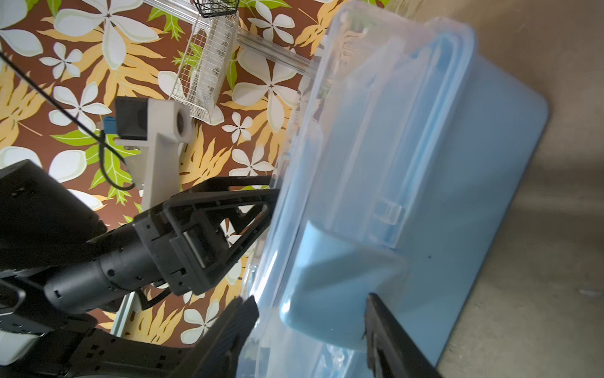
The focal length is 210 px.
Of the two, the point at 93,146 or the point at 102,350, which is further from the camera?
the point at 93,146

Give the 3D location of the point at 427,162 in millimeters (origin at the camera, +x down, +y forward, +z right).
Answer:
(-11, 95, 58)

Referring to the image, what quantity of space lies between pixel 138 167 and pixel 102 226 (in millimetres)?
64

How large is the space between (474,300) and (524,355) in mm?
29

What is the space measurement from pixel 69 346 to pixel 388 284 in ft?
1.693

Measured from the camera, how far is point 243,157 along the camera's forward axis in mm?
728

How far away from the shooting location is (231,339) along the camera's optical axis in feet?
0.251

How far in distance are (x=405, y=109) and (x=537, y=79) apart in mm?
108

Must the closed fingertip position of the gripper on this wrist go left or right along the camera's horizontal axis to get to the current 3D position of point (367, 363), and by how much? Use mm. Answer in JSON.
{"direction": "right", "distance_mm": 29}

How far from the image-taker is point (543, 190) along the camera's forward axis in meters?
0.112

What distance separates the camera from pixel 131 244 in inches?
6.93

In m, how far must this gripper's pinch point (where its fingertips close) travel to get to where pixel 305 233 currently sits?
0.031

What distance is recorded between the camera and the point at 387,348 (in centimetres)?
7.0

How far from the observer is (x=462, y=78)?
86 mm

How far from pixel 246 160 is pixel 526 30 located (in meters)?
0.676

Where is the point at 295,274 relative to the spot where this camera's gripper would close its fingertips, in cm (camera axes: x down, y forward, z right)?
(-1.2, 0.7, -0.2)

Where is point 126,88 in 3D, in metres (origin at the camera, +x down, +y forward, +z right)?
(-0.285, 0.647, -0.528)

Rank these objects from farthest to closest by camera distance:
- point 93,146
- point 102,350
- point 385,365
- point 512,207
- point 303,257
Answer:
point 93,146
point 102,350
point 512,207
point 303,257
point 385,365

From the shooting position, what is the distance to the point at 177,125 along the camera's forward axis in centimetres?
17.8

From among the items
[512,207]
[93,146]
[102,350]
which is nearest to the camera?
[512,207]

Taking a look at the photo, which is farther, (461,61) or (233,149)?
(233,149)

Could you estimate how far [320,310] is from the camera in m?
0.101

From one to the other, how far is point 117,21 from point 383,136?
92.1cm

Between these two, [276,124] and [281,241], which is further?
[276,124]

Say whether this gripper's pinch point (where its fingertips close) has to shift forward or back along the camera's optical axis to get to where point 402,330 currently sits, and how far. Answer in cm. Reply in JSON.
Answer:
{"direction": "back", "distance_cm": 2.3}

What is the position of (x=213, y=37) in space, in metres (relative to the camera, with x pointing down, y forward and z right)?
(-0.364, 0.547, -0.222)

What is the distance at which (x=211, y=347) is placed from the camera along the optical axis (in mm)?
65
